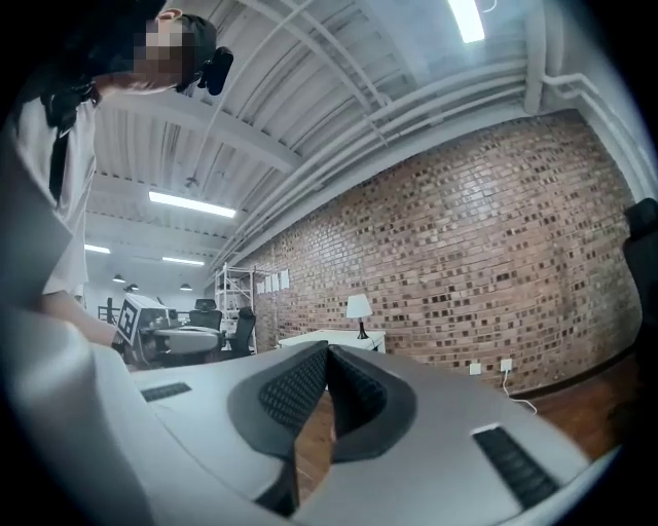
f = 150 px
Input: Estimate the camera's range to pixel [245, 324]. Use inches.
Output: It's 76.9 inches away.
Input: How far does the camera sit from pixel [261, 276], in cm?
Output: Estimated at 283.8 centimetres.
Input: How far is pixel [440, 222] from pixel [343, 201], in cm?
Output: Roughly 106.1 centimetres in a straight line.
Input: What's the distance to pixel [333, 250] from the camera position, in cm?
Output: It's about 176.6 centimetres away.
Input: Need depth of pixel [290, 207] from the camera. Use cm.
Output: The depth is 241.0 centimetres.
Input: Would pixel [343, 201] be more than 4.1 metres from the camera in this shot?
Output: nope
